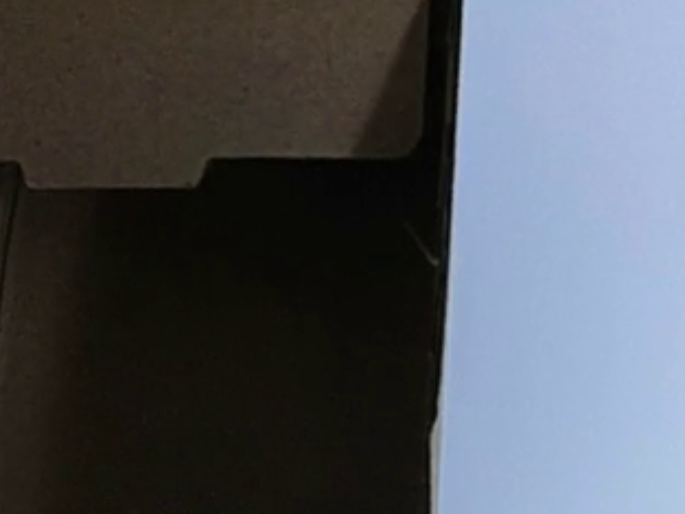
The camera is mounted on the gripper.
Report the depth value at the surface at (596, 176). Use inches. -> 21.7 in.
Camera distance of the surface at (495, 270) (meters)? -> 0.538 m.
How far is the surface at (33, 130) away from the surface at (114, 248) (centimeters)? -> 3.7 cm.
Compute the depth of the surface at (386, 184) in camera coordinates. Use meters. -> 0.127 m.
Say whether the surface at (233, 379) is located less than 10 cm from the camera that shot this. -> No.
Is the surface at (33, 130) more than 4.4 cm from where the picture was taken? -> Yes.
